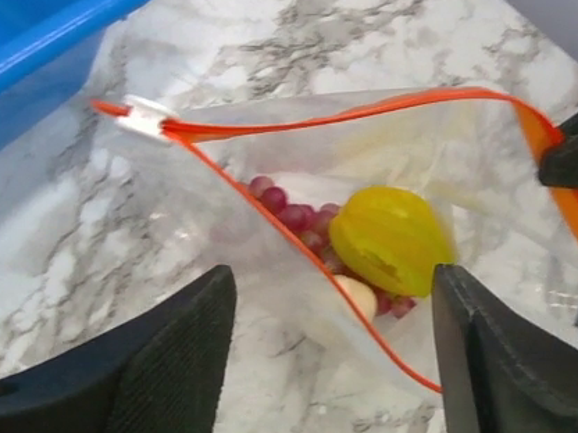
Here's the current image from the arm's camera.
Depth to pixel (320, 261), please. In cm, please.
Around 37.0 cm.
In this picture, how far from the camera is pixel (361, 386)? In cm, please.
It's 40.7 cm away.
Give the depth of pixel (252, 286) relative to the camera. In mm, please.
411 mm or so.
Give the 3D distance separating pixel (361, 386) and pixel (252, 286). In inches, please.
I get 4.0 in.
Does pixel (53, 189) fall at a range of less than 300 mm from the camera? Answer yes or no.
no
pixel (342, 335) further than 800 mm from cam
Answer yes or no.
no
